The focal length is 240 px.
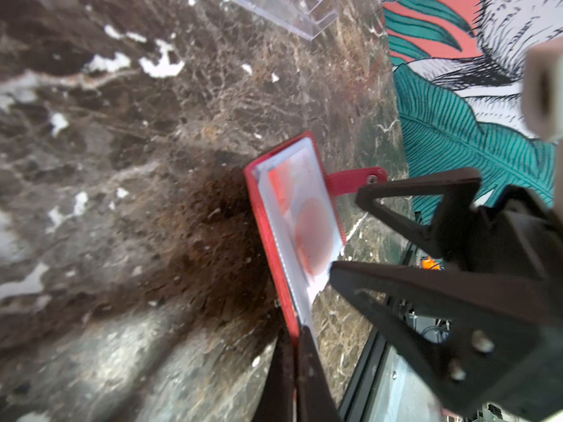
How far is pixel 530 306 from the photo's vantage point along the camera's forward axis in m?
0.075

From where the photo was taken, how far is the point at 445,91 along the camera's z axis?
529mm

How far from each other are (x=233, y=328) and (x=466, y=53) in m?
0.682

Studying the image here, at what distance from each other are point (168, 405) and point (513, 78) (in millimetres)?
717

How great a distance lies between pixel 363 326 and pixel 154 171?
25.0 cm

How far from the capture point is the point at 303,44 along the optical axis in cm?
20.9

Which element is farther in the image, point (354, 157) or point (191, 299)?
point (354, 157)

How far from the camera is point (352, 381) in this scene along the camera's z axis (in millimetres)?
226

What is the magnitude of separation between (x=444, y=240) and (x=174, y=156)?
0.183 meters

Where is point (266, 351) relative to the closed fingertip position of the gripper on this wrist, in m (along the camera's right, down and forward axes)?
(-0.013, 0.028, 0.046)

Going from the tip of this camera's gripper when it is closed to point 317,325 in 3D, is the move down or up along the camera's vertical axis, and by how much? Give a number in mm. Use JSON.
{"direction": "down", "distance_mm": 36}

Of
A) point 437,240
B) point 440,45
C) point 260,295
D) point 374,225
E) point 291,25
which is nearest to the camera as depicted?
point 260,295

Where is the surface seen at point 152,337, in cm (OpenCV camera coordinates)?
(-5.0, 4.6, 9.7)

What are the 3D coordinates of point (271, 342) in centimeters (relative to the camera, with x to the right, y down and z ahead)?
(-0.6, 7.3, 14.4)

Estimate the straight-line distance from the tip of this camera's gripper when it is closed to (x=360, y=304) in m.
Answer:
0.043

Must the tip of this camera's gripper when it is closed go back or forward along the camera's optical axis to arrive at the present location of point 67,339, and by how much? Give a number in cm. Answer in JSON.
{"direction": "back", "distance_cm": 1.7}

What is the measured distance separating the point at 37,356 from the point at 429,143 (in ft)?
2.291

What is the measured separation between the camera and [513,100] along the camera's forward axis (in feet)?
1.526

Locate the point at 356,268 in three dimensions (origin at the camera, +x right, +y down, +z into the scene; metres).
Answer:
(0.036, 0.026, 0.112)

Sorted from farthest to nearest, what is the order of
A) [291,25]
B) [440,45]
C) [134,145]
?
[440,45] → [291,25] → [134,145]

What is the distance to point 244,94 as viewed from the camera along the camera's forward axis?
146mm

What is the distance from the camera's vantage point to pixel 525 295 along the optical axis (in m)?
0.078

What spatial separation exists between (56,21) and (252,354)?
15.4 centimetres

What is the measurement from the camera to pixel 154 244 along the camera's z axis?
0.327 feet

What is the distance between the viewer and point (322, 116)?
8.91 inches

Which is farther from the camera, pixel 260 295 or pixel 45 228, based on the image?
pixel 260 295

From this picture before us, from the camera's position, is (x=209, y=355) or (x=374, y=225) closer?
(x=209, y=355)
